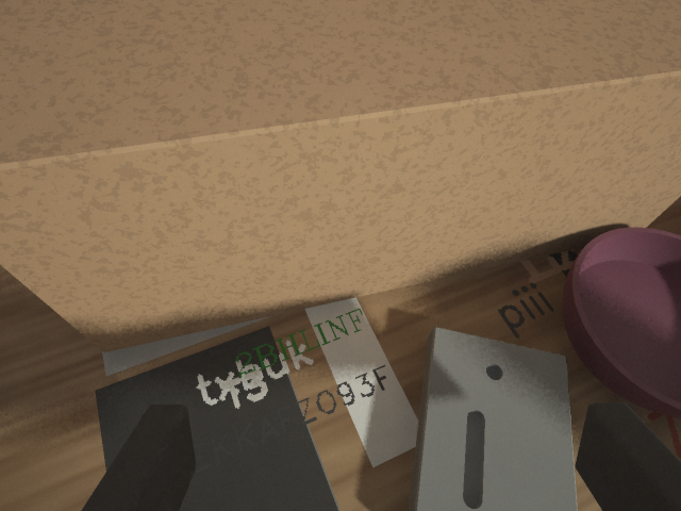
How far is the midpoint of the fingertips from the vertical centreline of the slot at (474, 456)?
About 31 mm.

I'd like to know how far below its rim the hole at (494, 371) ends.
About 3 mm.

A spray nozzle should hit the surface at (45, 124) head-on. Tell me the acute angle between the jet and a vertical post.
About 0 deg.

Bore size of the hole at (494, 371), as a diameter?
About 6 mm.

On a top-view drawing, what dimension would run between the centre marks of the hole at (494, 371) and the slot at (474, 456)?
About 29 mm.

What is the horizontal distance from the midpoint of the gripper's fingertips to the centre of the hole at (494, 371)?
About 49 mm.

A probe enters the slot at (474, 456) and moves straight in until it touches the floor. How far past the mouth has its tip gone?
About 4 mm.

